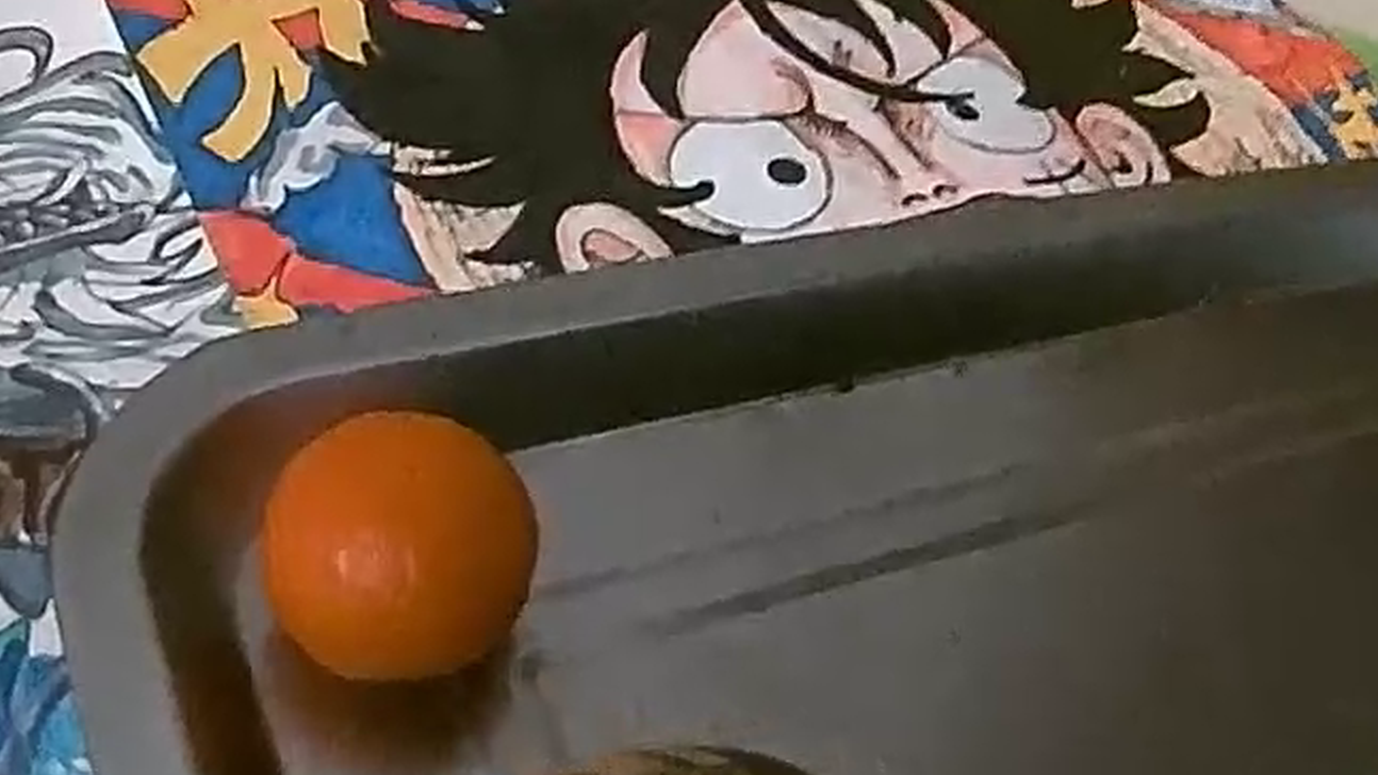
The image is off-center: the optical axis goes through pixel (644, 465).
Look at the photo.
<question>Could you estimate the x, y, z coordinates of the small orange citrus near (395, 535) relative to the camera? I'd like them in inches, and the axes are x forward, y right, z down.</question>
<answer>[7.1, -1.1, 0.1]</answer>
